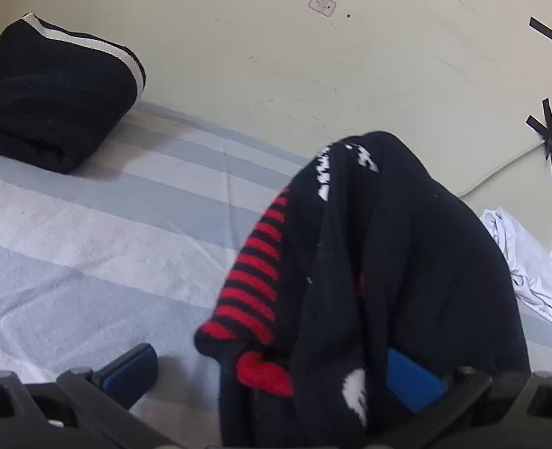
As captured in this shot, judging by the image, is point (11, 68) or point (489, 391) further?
point (11, 68)

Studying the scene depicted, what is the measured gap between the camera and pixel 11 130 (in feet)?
0.72

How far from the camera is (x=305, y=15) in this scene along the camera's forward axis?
17.09 inches

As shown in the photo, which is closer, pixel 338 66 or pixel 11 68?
pixel 11 68

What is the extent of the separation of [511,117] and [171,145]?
0.57 meters

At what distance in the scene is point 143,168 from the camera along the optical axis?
11.67 inches

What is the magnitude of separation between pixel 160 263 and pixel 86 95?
178 millimetres

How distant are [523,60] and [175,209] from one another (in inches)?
24.30

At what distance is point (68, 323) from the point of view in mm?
146

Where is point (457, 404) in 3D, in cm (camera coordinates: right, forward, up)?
(4.5, 7.1, -4.2)

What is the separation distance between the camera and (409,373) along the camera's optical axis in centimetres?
11.0

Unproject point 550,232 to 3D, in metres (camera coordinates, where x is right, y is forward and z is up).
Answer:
(0.662, 0.675, 0.002)

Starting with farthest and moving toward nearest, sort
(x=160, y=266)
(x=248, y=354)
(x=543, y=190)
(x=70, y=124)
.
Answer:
(x=543, y=190) > (x=70, y=124) > (x=160, y=266) > (x=248, y=354)

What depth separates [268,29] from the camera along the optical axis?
0.44 metres

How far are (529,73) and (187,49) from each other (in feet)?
1.88

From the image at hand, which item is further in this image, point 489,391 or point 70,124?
point 70,124

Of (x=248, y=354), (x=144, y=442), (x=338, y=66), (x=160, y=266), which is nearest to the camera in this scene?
(x=144, y=442)

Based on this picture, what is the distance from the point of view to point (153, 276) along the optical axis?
0.648 ft

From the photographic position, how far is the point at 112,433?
0.196ft

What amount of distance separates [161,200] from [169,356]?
5.54 inches

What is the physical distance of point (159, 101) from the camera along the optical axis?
0.48 metres

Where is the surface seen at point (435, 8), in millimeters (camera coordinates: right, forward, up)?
(236, 427, 332)

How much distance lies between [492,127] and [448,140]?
9.7 centimetres
